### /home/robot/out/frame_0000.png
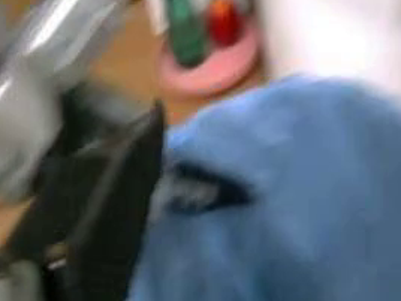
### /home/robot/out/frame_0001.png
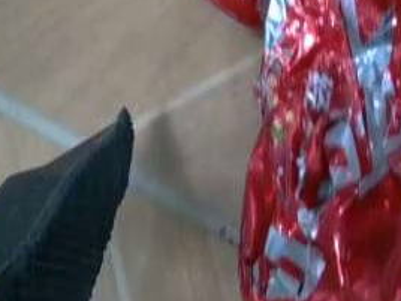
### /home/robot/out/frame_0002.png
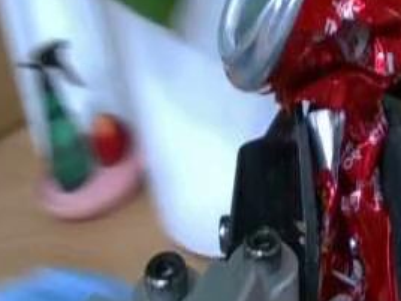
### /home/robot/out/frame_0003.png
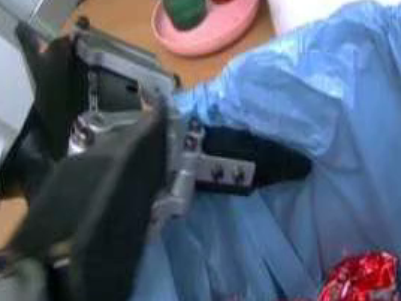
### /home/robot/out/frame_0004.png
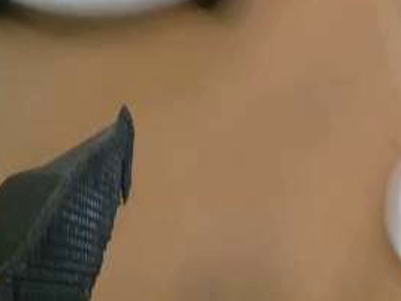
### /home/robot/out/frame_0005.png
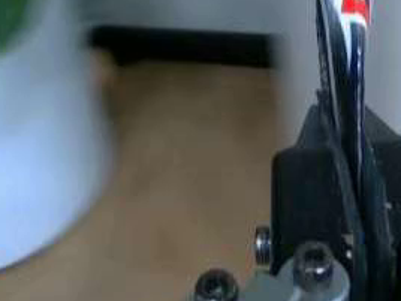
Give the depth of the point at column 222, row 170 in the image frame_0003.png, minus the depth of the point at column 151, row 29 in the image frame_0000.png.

-34.8 in

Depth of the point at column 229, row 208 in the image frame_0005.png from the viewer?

about 32.2 in

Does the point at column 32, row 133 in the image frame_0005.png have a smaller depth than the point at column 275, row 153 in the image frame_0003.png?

no

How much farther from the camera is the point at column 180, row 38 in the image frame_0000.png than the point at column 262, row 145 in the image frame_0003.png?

28.4 in

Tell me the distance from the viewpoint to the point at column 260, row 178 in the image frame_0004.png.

about 14.9 in

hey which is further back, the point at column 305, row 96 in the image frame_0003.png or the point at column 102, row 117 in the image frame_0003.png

the point at column 305, row 96 in the image frame_0003.png

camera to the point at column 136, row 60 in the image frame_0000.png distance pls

about 41.2 in

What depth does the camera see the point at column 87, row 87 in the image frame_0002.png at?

about 38.2 in

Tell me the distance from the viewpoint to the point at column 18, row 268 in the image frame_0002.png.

about 36.1 in

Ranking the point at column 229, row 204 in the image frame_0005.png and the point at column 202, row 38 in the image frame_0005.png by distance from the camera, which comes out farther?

the point at column 202, row 38 in the image frame_0005.png

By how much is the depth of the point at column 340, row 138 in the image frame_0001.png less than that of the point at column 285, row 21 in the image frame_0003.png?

24.6 in

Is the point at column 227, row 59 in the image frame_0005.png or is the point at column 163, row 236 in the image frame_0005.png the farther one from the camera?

the point at column 227, row 59 in the image frame_0005.png

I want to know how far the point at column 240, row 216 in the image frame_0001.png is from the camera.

about 5.2 in

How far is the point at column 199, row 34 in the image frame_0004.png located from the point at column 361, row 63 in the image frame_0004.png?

about 5.9 in

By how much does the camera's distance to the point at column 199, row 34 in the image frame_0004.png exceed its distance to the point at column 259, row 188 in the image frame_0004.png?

about 3.0 in

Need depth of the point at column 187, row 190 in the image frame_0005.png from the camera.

about 34.3 in

